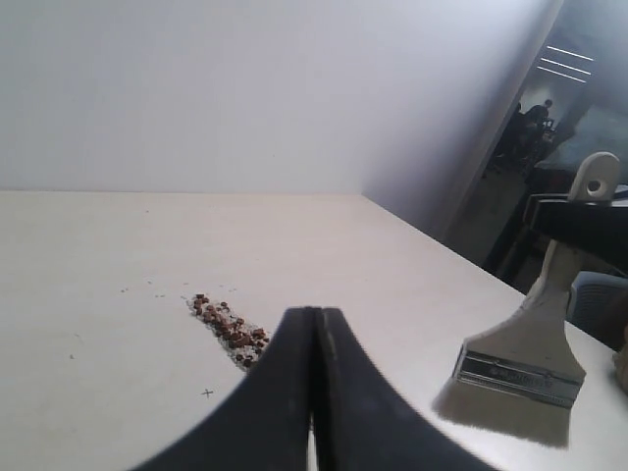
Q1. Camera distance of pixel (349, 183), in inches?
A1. 42.9 in

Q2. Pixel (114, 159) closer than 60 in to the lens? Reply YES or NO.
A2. YES

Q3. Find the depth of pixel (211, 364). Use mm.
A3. 444 mm

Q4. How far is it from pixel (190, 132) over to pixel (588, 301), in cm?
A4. 76.3 cm

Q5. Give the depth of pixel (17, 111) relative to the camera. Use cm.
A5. 58.0 cm

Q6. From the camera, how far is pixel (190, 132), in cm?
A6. 74.8 cm

